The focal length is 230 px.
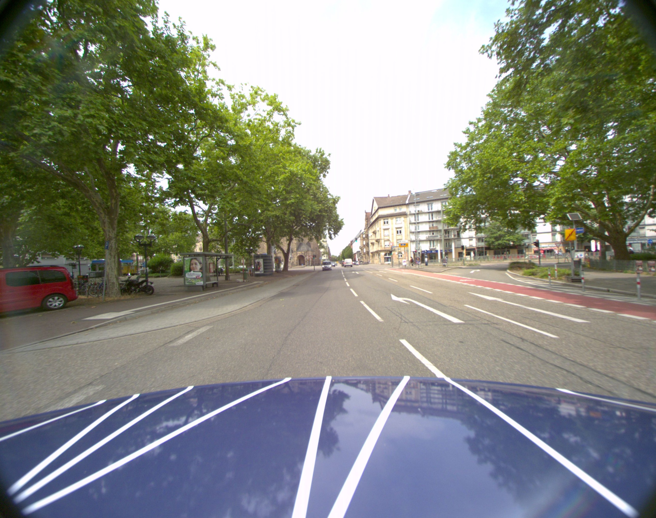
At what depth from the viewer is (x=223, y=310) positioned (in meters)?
8.99

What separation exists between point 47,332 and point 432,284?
16.1 meters

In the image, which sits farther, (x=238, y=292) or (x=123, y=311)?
(x=238, y=292)

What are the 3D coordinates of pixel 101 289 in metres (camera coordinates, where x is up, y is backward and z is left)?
(-1.62, -13.23, 13.08)

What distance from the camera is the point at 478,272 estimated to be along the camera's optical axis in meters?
22.6

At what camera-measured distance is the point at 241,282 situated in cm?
2133

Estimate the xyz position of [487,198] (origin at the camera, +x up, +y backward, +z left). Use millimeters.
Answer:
(6814, -24934, -17110)

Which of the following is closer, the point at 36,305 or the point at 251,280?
the point at 36,305

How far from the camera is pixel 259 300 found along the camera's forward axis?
11.4 metres

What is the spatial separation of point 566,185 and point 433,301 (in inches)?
748

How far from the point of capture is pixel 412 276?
19.7 meters

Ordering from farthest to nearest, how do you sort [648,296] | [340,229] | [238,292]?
[340,229]
[238,292]
[648,296]

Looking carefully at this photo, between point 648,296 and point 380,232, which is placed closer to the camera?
point 648,296

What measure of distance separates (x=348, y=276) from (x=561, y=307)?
17733 millimetres

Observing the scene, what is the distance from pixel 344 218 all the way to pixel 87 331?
133 ft

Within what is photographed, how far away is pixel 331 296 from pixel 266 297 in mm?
3667

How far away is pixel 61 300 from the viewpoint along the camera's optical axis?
9367mm

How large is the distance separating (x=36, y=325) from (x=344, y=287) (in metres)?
12.7

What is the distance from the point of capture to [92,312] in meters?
8.97

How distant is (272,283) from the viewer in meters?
21.4

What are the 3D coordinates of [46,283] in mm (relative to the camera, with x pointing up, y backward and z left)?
(-849, -9092, 11147)

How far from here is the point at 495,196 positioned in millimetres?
24597

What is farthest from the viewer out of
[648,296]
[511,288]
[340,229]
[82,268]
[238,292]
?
[82,268]
